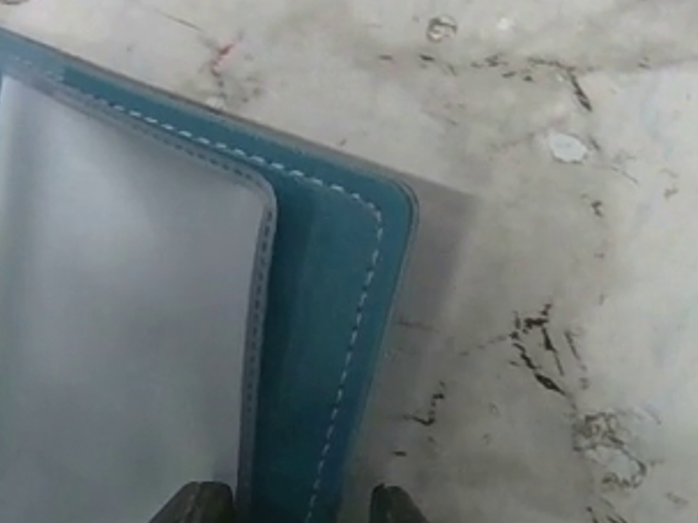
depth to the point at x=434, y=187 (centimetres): 14
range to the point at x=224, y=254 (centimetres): 15
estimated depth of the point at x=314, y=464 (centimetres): 15
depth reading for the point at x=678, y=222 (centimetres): 13
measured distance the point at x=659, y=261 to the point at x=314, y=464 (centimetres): 6
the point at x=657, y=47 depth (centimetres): 13
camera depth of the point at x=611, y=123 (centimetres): 13
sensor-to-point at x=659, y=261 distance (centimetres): 13
